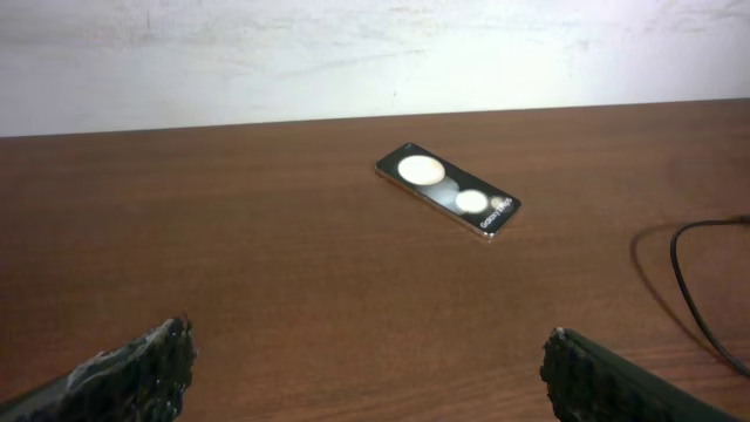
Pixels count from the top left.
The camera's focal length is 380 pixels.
Please tell me how long the phone located at (454, 191) is. (Unit: mm) Leave out the unit.

165

